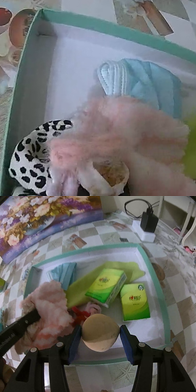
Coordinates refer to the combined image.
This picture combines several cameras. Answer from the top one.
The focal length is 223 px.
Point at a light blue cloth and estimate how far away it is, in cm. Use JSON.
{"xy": [141, 85], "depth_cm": 17.1}
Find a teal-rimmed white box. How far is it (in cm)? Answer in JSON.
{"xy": [25, 56], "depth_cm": 14.3}
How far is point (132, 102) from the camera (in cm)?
14.5
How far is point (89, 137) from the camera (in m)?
0.111
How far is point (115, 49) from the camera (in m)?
0.202
